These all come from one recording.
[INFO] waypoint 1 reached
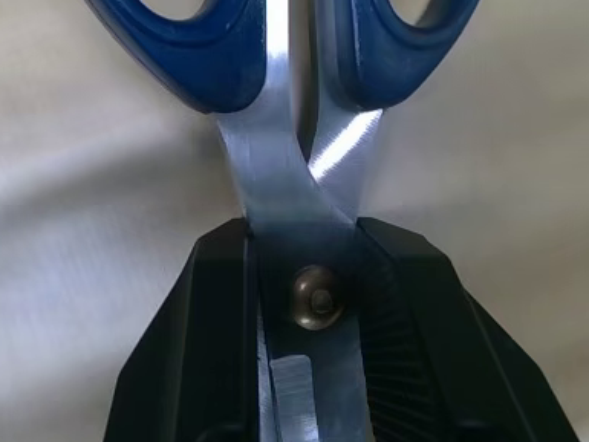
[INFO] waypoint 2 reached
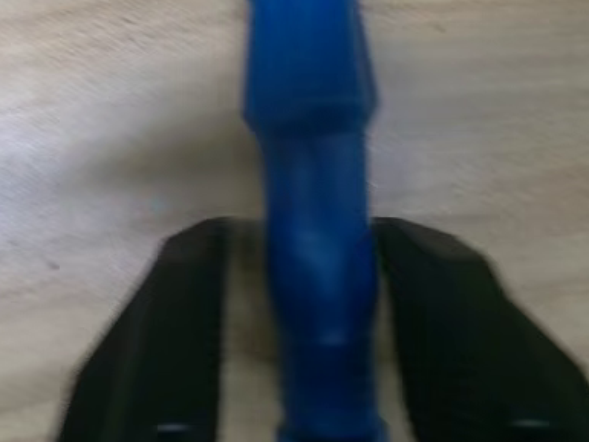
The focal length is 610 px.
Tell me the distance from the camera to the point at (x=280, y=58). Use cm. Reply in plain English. The depth is 8.9 centimetres.
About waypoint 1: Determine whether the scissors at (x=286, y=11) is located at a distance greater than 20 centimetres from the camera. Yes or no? no
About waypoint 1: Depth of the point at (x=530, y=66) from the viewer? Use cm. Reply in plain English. About 11.2 centimetres.
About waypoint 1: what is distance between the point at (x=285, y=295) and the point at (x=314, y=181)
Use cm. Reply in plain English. Straight line: 1.8 centimetres.
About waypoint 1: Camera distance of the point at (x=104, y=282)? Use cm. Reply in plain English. Close to 10.3 centimetres.
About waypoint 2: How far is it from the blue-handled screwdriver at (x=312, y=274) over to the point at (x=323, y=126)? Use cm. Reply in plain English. Close to 2.2 centimetres.
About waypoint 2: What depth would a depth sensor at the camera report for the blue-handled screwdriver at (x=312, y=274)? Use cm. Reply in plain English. The blue-handled screwdriver at (x=312, y=274) sits about 9.2 centimetres away.
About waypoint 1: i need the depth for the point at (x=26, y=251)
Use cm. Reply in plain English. About 10.1 centimetres from the camera.
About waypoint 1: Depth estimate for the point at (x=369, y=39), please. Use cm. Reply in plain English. The depth is 9.1 centimetres.
